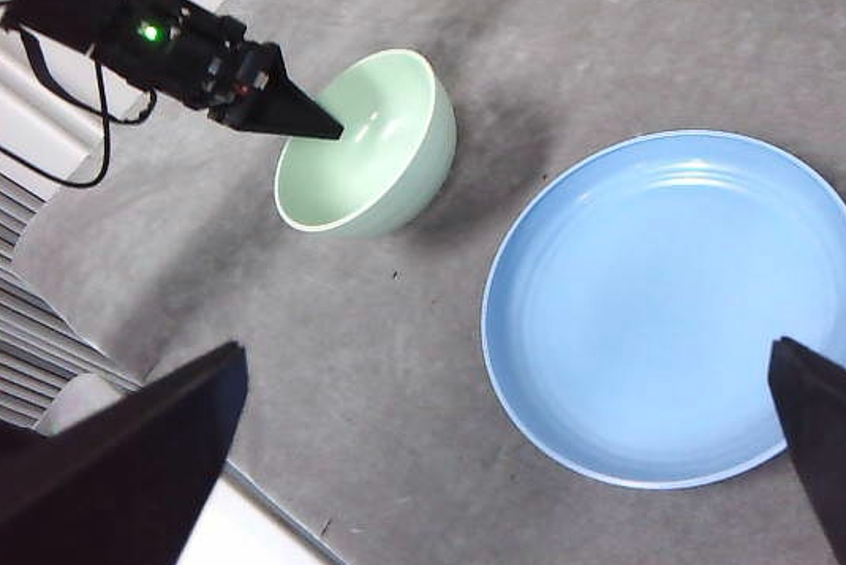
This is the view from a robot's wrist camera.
- Is the blue plate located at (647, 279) to your left, gripper-wise? Return a boolean.
- False
- Quick sanity check: is the green bowl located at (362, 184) closer than 0.2 m to the end effector tips? Return a boolean.
- False
- Depth of the blue plate from the viewer?
- About 0.394 m.
